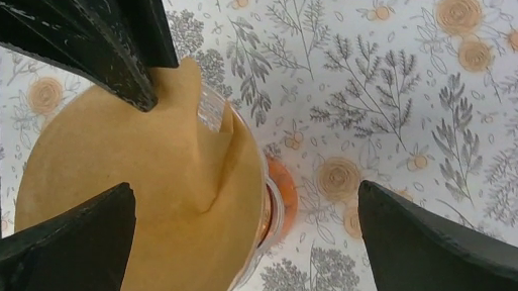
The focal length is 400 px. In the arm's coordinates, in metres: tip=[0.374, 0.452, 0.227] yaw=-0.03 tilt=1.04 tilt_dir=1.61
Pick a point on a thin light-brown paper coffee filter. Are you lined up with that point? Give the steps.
Thin light-brown paper coffee filter: pixel (195, 178)
Where the gripper would land, going straight down: (244, 194)
Offset right in the picture ≈ -0.024 m
Offset up in the picture ≈ 0.007 m
Picture right, in the arm's axes = (cos(yaw), sin(yaw)) = (cos(-0.03), sin(-0.03)) = (1.000, -0.030)
Picture up, in the arm's axes = (-sin(yaw), cos(yaw)) = (0.030, 1.000)
Move = offset right × picture right + offset up × picture up = -0.024 × (1.000, -0.030) + 0.007 × (0.030, 1.000) = (-0.024, 0.008) m
Goal = tip + move = (0.374, 0.452) + (-0.024, 0.008) = (0.350, 0.460) m
Length of the move = √((-0.024)² + 0.008²) = 0.025 m
Lined up (within 0.02 m)? 0.025 ≥ 0.02, so no
